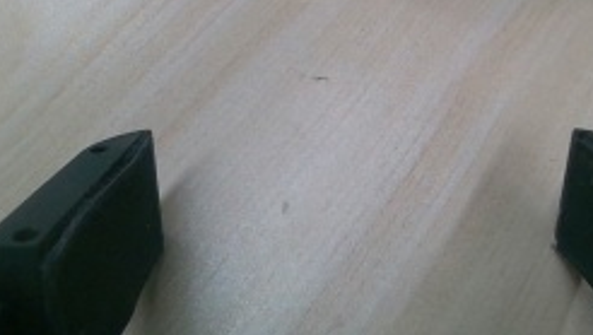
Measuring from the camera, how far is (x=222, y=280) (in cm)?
10.3

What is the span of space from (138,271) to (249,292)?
0.085 ft

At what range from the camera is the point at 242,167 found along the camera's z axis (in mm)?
113

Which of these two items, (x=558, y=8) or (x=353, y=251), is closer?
(x=353, y=251)

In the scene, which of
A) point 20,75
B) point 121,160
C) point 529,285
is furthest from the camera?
point 20,75

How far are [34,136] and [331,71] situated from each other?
6.8 cm

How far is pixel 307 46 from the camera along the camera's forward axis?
12.6 cm

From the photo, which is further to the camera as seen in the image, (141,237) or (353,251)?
(353,251)

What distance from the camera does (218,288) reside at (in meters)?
0.102

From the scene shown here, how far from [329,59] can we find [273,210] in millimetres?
40

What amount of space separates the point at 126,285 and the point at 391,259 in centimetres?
5.0

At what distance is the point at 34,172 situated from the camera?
0.370 ft

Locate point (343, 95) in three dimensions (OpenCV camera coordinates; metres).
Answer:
(0.011, -0.017, 0.120)

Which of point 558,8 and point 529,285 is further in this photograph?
point 558,8

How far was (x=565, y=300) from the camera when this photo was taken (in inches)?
3.95

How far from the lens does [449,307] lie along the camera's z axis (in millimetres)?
100

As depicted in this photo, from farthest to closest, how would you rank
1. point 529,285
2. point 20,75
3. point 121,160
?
point 20,75, point 529,285, point 121,160

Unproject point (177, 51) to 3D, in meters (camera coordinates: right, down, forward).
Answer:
(-0.029, -0.028, 0.125)

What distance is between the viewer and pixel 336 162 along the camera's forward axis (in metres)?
0.113

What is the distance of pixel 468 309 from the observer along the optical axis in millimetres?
100

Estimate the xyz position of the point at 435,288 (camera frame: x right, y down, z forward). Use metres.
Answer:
(0.027, 0.023, 0.102)

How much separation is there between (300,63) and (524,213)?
6.0cm

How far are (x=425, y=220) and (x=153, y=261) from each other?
5.4 cm
